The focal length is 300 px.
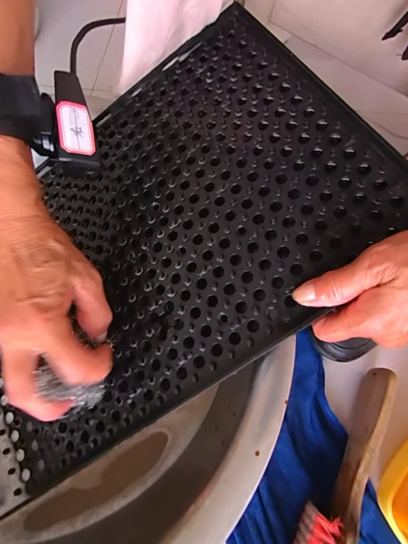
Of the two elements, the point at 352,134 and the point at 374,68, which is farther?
the point at 374,68

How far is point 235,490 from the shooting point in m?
0.193

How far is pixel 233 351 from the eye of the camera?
21.6 cm

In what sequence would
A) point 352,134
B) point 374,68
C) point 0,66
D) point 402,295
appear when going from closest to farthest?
1. point 402,295
2. point 0,66
3. point 352,134
4. point 374,68

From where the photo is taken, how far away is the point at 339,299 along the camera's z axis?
0.604 ft

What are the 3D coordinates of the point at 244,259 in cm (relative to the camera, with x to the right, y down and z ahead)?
(3.2, -1.0, 22.5)

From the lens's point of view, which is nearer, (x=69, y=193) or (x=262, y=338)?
(x=262, y=338)

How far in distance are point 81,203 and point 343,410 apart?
1.132 feet

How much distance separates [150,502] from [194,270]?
18.1cm

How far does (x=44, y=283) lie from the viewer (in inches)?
7.55

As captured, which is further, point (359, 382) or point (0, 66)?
point (359, 382)

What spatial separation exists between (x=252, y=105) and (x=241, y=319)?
6.96 inches

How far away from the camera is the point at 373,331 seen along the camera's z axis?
173mm

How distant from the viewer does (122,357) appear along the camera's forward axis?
245mm

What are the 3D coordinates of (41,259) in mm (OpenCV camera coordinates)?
(-104, -9, 195)

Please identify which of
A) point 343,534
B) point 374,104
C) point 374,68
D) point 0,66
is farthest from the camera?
point 374,104

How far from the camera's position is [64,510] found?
252mm

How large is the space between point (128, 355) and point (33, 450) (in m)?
0.114

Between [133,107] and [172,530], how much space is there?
1.102 feet

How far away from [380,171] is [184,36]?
0.205m

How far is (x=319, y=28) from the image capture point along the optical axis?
0.393m

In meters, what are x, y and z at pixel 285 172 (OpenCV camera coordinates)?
(0.064, -0.078, 0.225)

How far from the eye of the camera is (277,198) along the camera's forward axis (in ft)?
0.734
